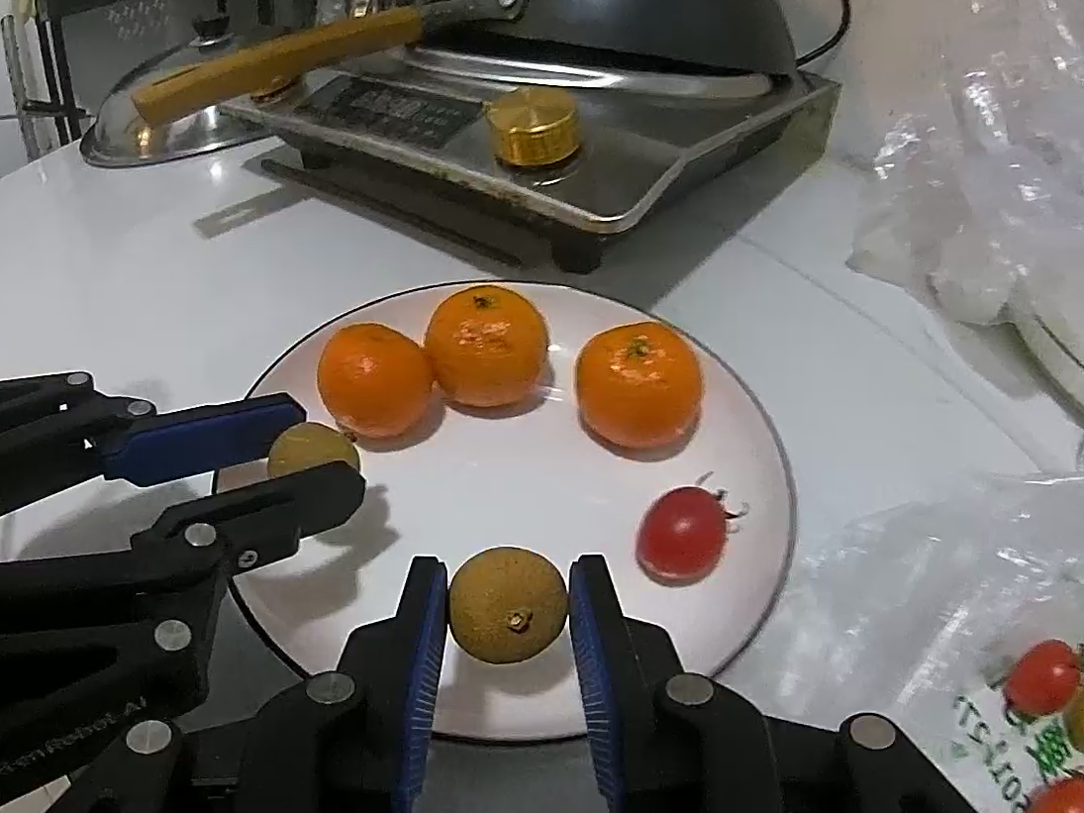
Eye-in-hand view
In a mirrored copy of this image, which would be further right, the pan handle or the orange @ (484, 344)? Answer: the pan handle
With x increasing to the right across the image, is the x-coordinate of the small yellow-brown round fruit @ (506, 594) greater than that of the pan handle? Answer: yes
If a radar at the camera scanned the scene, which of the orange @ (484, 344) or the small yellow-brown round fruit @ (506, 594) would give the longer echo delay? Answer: the orange
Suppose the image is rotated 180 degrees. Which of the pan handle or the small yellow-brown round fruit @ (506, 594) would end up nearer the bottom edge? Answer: the pan handle
